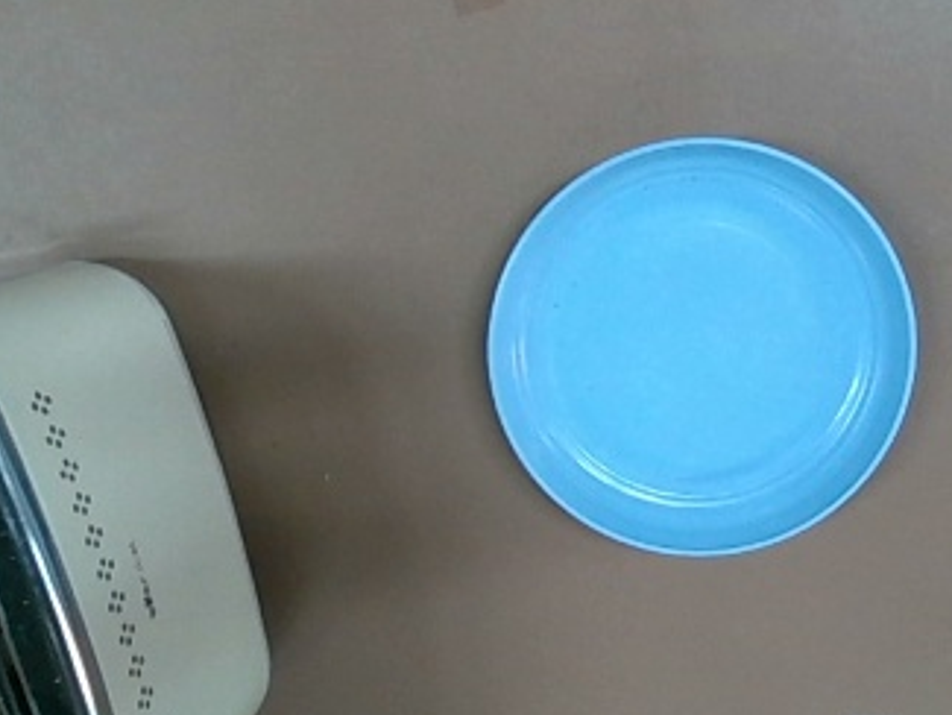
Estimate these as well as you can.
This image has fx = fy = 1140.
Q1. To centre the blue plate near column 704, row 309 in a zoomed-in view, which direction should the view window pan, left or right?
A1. Right.

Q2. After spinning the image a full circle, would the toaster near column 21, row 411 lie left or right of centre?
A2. Left.

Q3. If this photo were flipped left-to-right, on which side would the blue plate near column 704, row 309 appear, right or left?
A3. Left.

